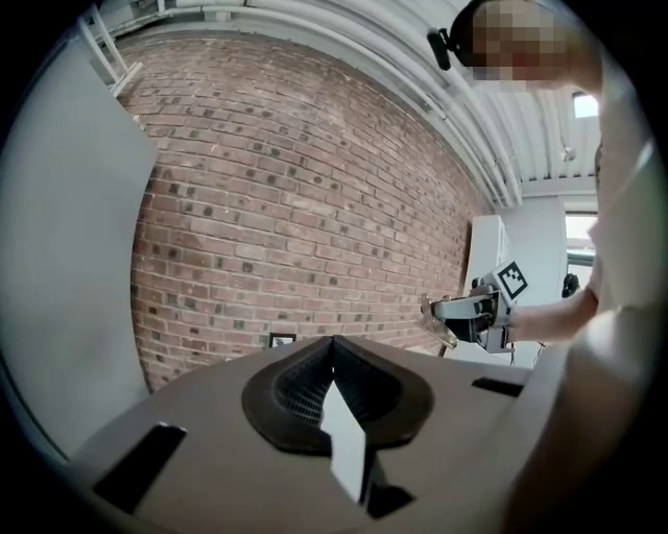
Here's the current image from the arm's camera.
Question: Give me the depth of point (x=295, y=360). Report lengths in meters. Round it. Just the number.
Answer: 0.08

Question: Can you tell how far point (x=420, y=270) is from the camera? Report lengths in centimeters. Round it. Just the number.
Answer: 98

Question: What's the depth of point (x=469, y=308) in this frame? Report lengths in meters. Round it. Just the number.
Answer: 0.21

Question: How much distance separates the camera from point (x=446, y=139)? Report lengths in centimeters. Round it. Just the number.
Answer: 111

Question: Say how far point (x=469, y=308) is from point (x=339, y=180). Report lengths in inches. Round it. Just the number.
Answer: 27

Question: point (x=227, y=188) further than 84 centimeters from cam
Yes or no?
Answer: no

